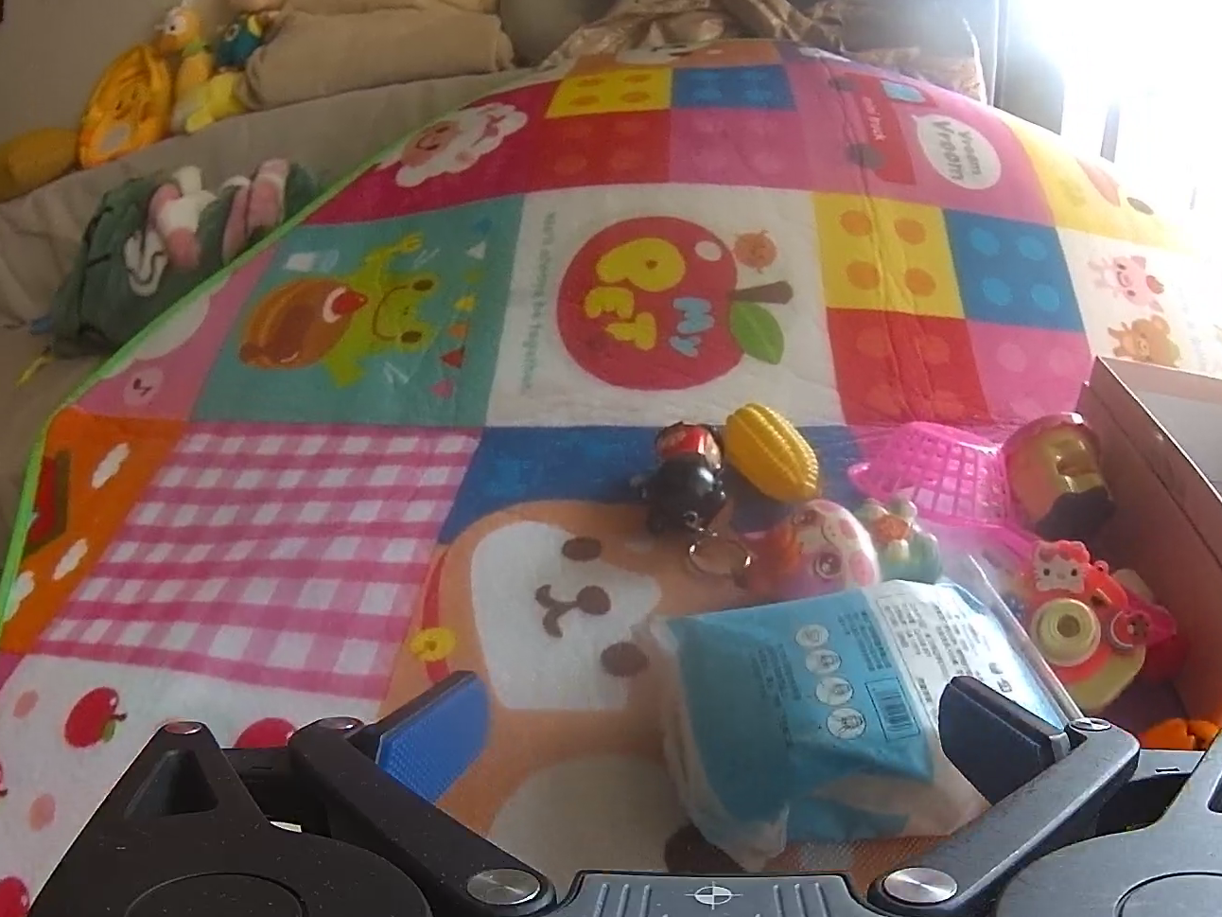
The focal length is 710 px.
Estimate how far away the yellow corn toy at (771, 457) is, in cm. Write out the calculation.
True size ≈ 3.3 cm
Edge pixels: (748, 482), (797, 429)
Size in pixels = √((797 − 748)² + (482 − 429)²) = 72 px
Distance = focal length × true size ÷ size in pixels = 710 × 3.3 ÷ 72 = 32.5 cm
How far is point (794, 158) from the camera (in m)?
0.473
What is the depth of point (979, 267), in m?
0.460
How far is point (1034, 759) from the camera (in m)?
0.097
